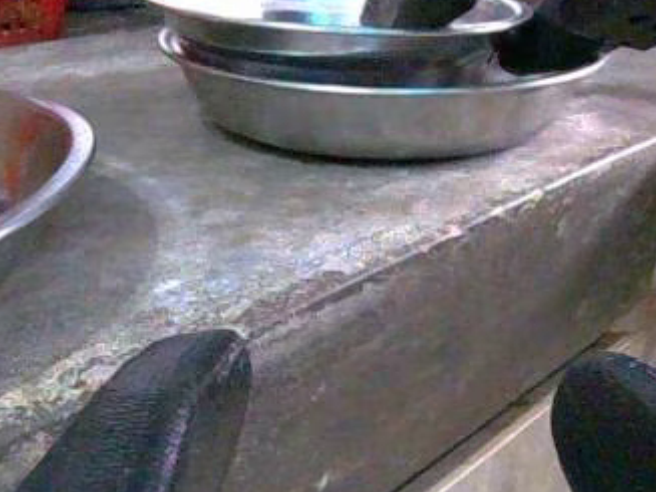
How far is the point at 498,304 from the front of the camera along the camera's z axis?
0.262m

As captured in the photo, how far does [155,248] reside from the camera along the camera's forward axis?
22.2 centimetres

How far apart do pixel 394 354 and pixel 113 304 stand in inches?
3.11

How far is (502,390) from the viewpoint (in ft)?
0.934

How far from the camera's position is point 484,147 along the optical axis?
0.287 metres

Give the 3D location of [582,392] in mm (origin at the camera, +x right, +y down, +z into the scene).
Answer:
(31, 18, 99)

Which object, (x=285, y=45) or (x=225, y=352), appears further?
(x=285, y=45)

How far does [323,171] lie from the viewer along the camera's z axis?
0.280 metres

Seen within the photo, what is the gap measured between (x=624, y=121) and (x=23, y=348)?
259mm

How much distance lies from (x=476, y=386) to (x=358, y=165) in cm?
8.5

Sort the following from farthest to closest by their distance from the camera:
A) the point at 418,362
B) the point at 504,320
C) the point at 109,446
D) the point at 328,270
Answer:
the point at 504,320 → the point at 418,362 → the point at 328,270 → the point at 109,446

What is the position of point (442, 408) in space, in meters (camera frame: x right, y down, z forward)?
(0.036, 0.052, 0.257)

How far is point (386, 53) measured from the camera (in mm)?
253

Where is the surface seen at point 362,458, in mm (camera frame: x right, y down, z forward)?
(10, 62, 233)

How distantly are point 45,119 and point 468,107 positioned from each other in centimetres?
12.9

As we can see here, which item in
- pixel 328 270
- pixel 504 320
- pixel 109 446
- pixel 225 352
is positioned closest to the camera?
pixel 109 446

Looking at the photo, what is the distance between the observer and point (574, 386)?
102 mm

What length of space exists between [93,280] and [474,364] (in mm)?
125

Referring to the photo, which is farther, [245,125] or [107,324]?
[245,125]

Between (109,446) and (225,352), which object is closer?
(109,446)

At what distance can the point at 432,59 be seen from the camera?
0.260 metres

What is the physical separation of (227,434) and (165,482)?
0.028 m

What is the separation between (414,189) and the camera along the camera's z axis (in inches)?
10.37
